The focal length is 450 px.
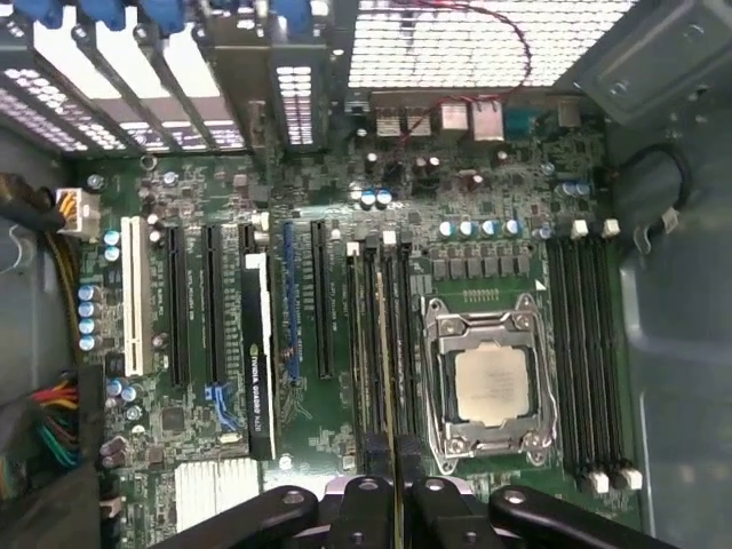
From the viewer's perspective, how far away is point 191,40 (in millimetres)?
159

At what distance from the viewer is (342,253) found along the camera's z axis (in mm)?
266

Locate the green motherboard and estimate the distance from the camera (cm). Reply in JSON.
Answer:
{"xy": [458, 195], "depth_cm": 27.6}

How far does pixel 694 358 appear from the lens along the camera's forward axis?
231 millimetres

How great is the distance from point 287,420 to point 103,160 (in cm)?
18.3

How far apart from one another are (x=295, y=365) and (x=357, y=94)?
0.153 m

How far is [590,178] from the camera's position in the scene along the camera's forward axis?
0.285m

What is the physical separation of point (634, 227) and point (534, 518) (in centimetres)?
23.1

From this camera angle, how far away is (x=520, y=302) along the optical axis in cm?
27.4

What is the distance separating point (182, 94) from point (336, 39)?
0.070 metres

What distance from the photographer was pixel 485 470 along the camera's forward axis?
0.265 meters

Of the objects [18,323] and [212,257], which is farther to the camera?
[212,257]

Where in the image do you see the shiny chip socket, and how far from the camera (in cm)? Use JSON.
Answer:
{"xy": [492, 383], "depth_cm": 26.2}

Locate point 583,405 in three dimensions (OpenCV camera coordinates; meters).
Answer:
(0.131, 0.075, 0.270)

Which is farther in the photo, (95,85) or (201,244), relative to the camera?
(201,244)

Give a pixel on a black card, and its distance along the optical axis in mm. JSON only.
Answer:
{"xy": [260, 356], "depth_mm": 191}

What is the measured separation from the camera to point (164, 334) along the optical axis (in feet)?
0.829

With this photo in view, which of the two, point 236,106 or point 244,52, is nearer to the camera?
point 244,52

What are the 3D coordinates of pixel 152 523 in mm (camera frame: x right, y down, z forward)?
(-118, 134, 247)

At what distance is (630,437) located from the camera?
272 mm
